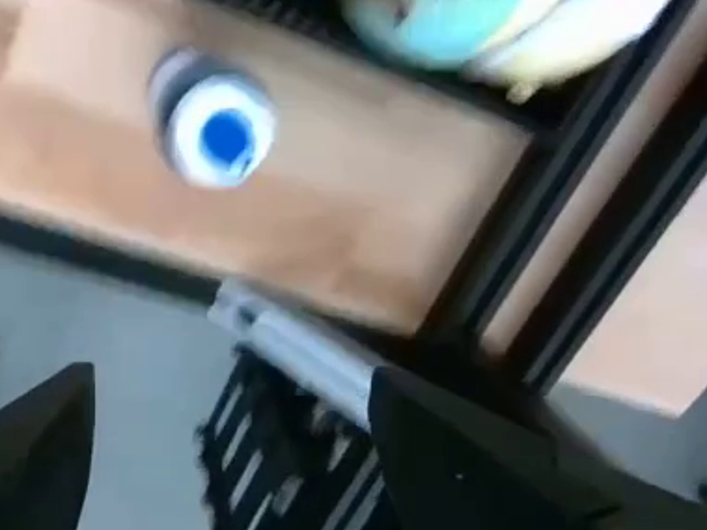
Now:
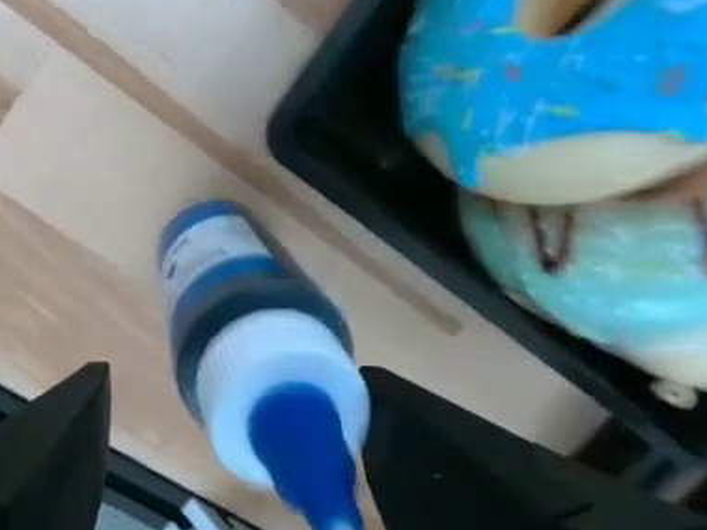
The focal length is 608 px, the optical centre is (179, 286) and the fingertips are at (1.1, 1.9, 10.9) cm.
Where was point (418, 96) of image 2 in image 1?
out of view
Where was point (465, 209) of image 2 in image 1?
[344, 5]
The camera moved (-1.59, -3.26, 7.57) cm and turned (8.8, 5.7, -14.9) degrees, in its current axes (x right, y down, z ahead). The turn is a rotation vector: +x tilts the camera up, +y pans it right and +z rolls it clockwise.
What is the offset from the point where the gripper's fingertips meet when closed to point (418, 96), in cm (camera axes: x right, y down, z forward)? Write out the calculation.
Match in image 1: out of view, so can't triangulate
Depth by eye ≈ 13.9 cm
Right of the camera = (x - centre x) * depth / focal length = (418 - 179) * 13.9 / 608 = 5.5 cm
Down from the camera = (y - centre y) * depth / focal length = (96 - 286) * 13.9 / 608 = -4.3 cm
Offset = (right, down, depth) - fingertips = (5.5, -4.3, 13.9) - (1.1, 1.9, 10.9) = (4.4, -6.2, 3.0) cm
Between the fingers? no
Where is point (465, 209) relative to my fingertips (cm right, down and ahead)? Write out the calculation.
Match in image 1: (344, 5)
Lens distortion: small
Without the rotation = (344, 5) rotated by (-8.8, -5.7, 14.9) degrees = (324, 156)
Disparity in x = 324 - 465 = -141 px
Pixels from centre = 324 - 179 = 145 px
Depth = (focal length * move right - pixels from centre * move ahead) / disparity = (608 * (-1.59) - 145 * 7.57) / (-141) = (-966.72 - 1097.65) / (-141) = -2064.37 / (-141) = 14.6 cm
Right of the camera = (x - centre x) * depth / focal length = (465 - 179) * 14.6 / 608 = 6.9 cm
Down from the camera = (y - centre y) * depth / focal length = (209 - 286) * 14.6 / 608 = -1.8 cm
Offset = (right, down, depth) - fingertips = (6.9, -1.8, 14.6) - (1.1, 1.9, 10.9) = (5.8, -3.7, 3.7) cm
Between the fingers? no
